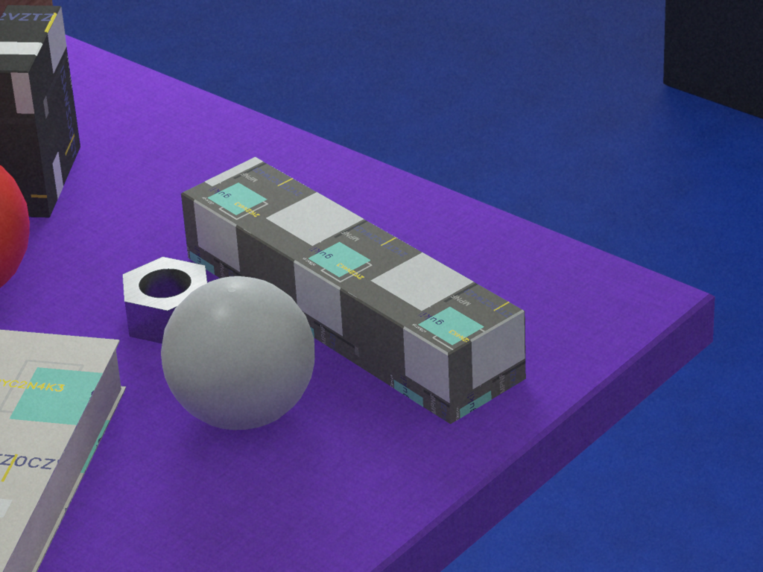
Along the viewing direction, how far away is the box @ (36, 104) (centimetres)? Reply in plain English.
113.3 centimeters from the camera.
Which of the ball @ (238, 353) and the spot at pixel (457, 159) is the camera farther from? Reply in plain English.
the spot at pixel (457, 159)
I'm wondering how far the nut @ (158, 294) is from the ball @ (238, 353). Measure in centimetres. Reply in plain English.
13.1 centimeters or so.
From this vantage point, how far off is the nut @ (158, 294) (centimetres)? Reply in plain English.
I'd estimate 109.2 centimeters.
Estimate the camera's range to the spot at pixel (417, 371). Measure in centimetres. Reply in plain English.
It's about 101.1 centimeters away.
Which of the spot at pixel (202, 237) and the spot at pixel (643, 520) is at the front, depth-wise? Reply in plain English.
Pretty sure it's the spot at pixel (202, 237).
